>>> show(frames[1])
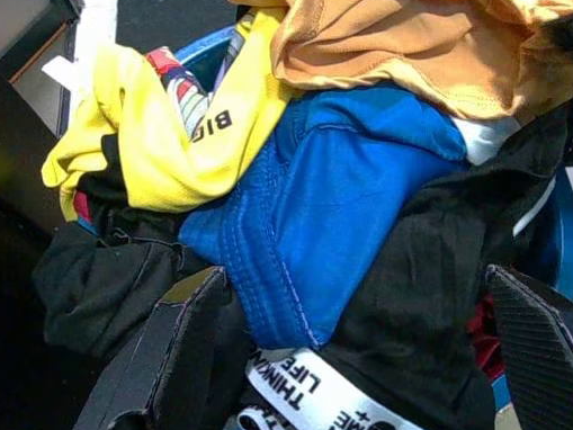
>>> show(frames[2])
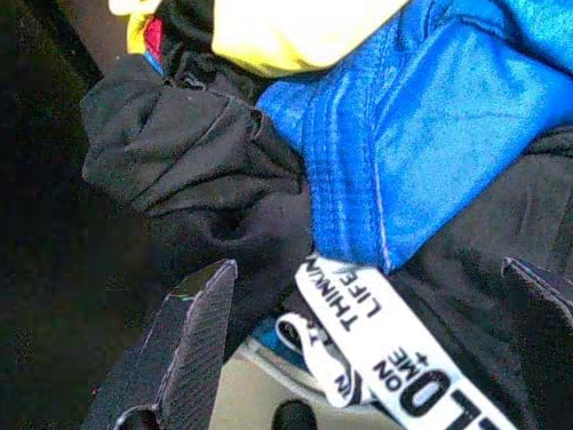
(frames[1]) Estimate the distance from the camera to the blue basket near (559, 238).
It's roughly 27.5 cm from the lens.
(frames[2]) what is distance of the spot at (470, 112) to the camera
Approximately 18.8 cm.
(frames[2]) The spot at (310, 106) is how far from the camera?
Close to 20.8 cm.
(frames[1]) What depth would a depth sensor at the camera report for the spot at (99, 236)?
26.3 cm from the camera.
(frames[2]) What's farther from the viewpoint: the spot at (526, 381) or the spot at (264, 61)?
Probably the spot at (264, 61).
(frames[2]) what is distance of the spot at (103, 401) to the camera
Approximately 6.9 cm.
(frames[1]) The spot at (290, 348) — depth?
Around 22.6 cm.
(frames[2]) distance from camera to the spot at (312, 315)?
19.5 cm.
